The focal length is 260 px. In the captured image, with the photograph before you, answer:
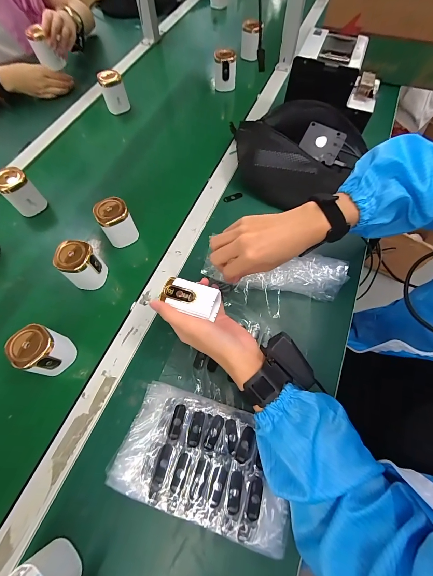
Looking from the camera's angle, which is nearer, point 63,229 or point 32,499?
point 32,499

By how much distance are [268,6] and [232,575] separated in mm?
1778

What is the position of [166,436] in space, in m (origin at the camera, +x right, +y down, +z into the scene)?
(-0.061, 0.183, 0.320)

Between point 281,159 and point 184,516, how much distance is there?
0.570 meters

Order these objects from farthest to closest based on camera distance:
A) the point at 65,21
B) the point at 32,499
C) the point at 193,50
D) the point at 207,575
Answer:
1. the point at 193,50
2. the point at 65,21
3. the point at 32,499
4. the point at 207,575

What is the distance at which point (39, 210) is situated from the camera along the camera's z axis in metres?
0.534

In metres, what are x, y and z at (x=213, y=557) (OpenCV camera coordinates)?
(-0.003, 0.309, 0.297)

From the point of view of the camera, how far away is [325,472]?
0.261 metres

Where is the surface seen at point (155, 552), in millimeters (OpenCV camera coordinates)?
(-72, 311, 305)

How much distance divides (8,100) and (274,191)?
2.594 ft

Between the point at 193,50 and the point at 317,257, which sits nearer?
the point at 317,257

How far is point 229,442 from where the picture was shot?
12.58 inches

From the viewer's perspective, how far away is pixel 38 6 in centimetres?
81.4

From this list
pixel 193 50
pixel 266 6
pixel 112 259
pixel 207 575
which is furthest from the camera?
pixel 266 6

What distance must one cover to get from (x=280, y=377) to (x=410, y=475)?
0.487 ft

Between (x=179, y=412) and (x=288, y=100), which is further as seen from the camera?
(x=288, y=100)

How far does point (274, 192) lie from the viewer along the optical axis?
1.720 ft

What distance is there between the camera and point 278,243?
1.110 feet

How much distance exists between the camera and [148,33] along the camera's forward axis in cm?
83.8

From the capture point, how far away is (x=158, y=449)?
315mm

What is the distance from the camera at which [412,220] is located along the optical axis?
0.343 metres

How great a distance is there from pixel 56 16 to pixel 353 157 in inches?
31.00

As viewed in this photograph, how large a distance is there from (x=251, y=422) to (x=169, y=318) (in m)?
0.170
